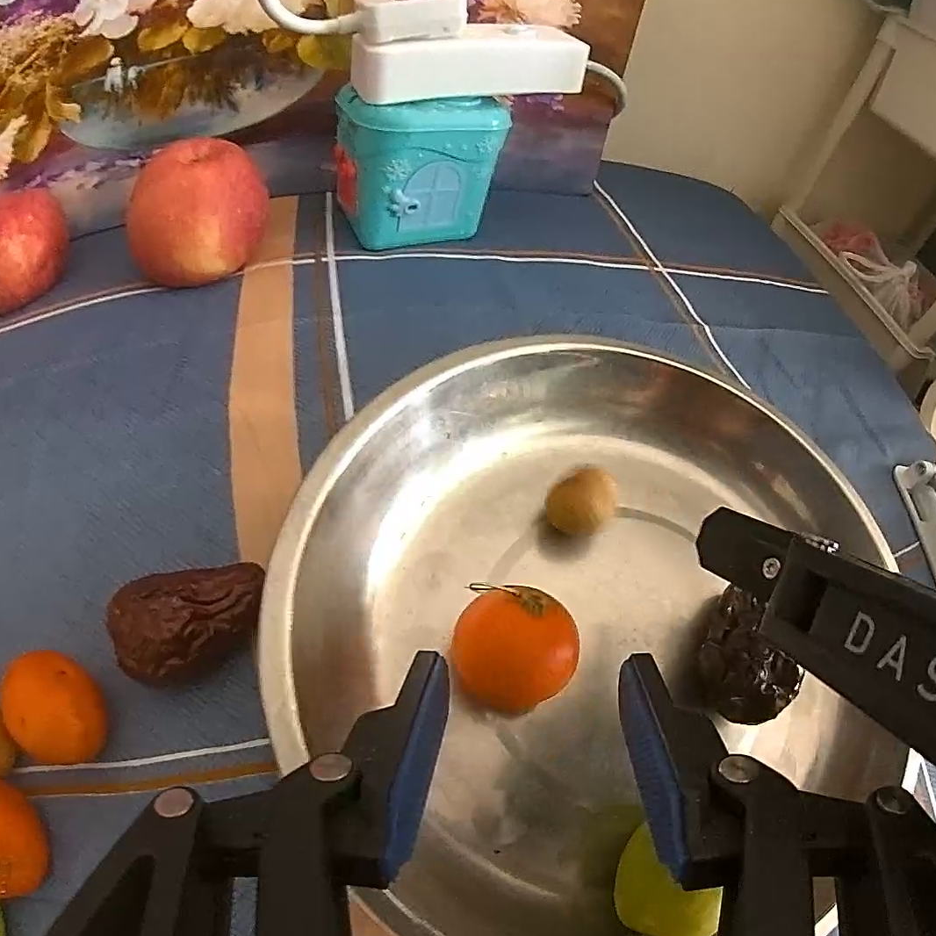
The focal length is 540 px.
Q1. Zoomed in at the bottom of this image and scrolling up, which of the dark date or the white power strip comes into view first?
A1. the dark date

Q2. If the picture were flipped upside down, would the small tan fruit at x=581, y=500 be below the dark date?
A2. yes

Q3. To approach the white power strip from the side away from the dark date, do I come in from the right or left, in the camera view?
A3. left

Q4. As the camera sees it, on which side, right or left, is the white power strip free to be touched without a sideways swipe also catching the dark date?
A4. left

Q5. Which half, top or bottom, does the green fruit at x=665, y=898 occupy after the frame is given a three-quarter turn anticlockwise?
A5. bottom

